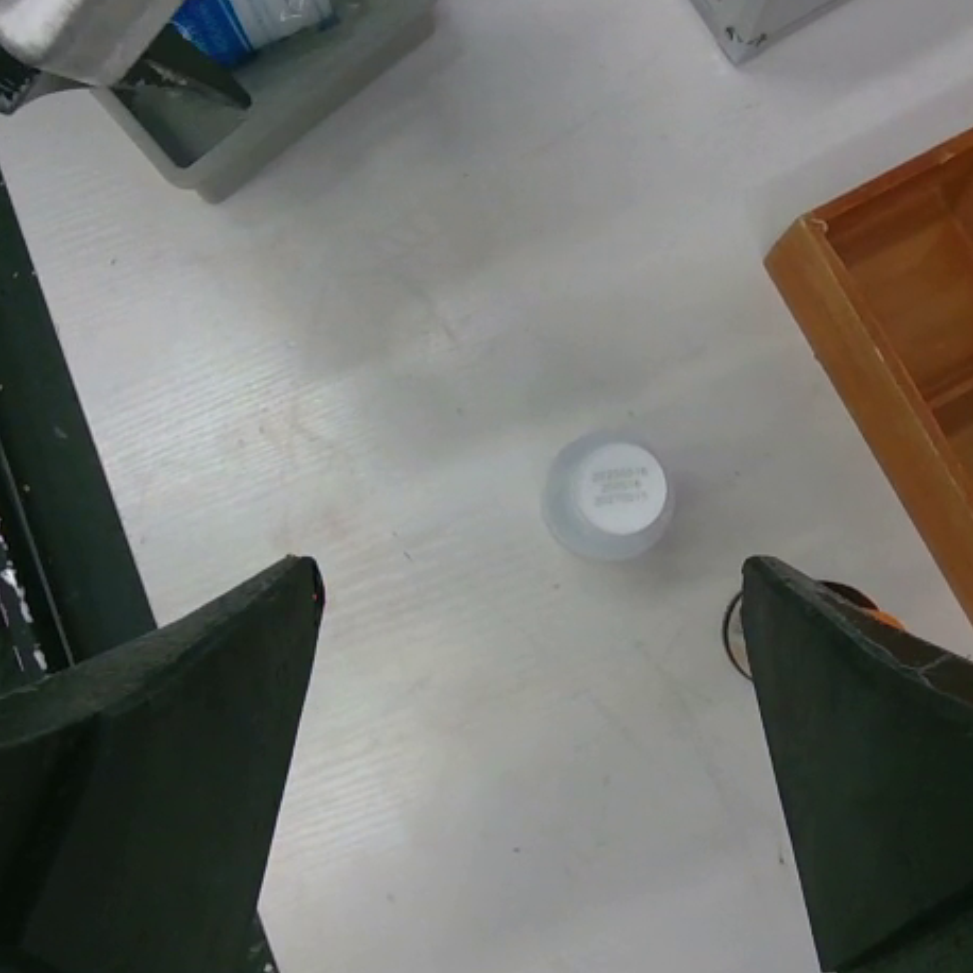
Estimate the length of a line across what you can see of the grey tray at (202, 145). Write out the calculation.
Real span ≈ 14.3 cm
Opposite edges: (144, 153), (432, 12)
Span in the image = √((432 - 144)² + (153 - 12)²) = 321 px
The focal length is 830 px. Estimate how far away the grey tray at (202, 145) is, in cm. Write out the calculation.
Distance from the camera = focal length · real span / span in the image = 830 · 14.3 / 321 = 37.0 cm
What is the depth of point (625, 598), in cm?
34.8
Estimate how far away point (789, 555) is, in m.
0.35
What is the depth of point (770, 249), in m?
0.37
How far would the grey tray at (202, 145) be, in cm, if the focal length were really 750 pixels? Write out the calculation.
Distance from the camera = focal length · real span / span in the image = 750 · 14.3 / 321 = 33.4 cm
